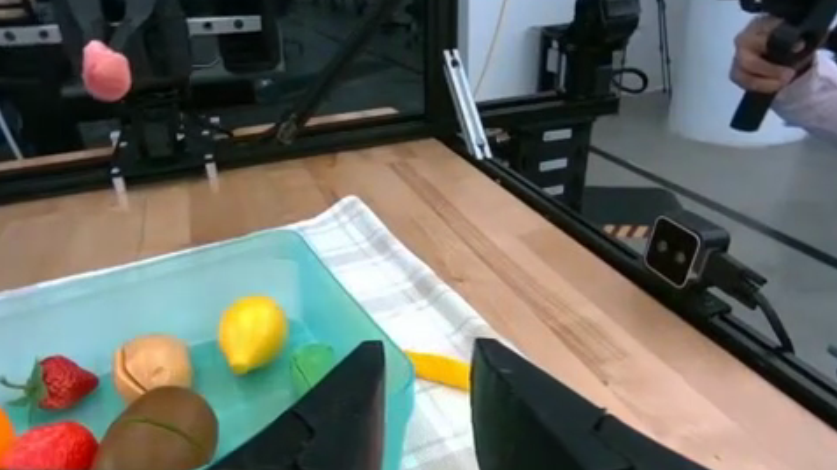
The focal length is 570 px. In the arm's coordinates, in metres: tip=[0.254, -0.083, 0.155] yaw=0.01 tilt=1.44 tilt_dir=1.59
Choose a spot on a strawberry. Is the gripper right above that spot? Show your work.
Strawberry: at (58, 381)
Going straight down, the gripper lands: below the picture
Gap right in the picture ≈ -0.205 m
Gap up in the picture ≈ 0.172 m
Picture right, in the arm's axes = (cos(yaw), sin(yaw)) = (cos(0.01), sin(0.01)) = (1.000, 0.010)
Picture up, in the arm's axes = (-sin(yaw), cos(yaw)) = (-0.010, 1.000)
Move = gap right × picture right + gap up × picture up = -0.205 × (1.000, 0.010) + 0.172 × (-0.010, 1.000) = (-0.207, 0.170) m
Target = tip + move = (0.254, -0.083) + (-0.207, 0.170) = (0.047, 0.087) m
Length of the move = √((-0.207)² + 0.170²) = 0.268 m
Lined up (within 0.02 m)? 0.268 ≥ 0.02, so no
